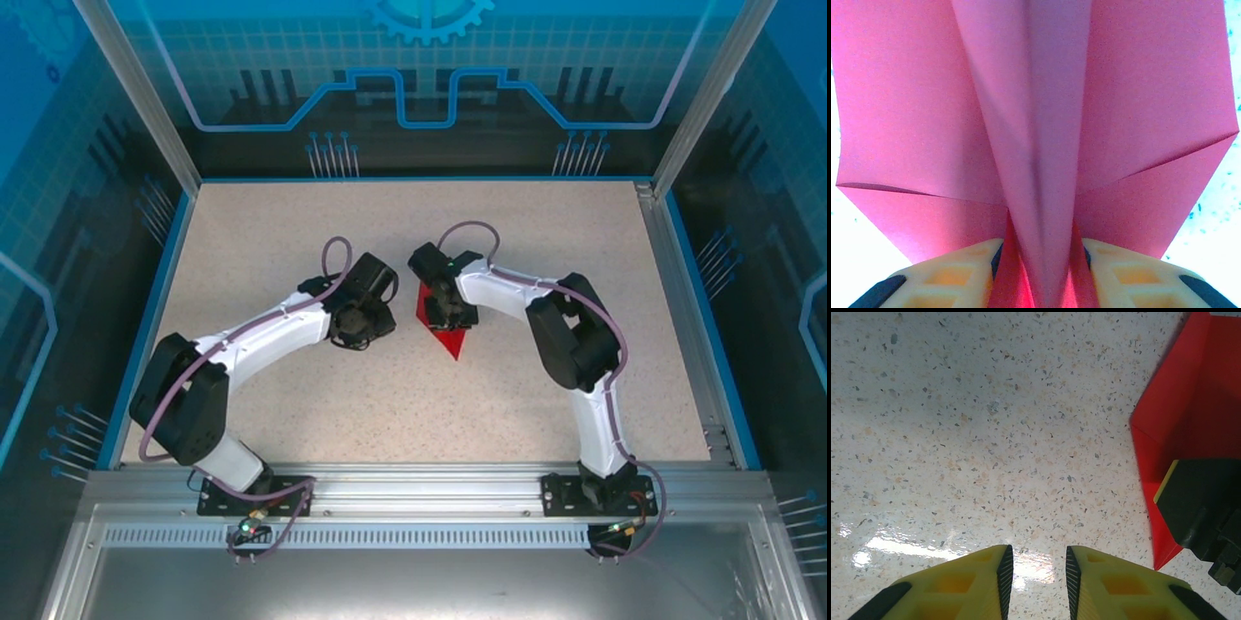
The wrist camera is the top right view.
Sideways adjustment for the paper at pixel 1138,95 in mm? Digits only. Positive means left. -> -30
What distance along the pointing axis separates the jaws from the paper at pixel 1138,95 in mm? Digits only. -> 9
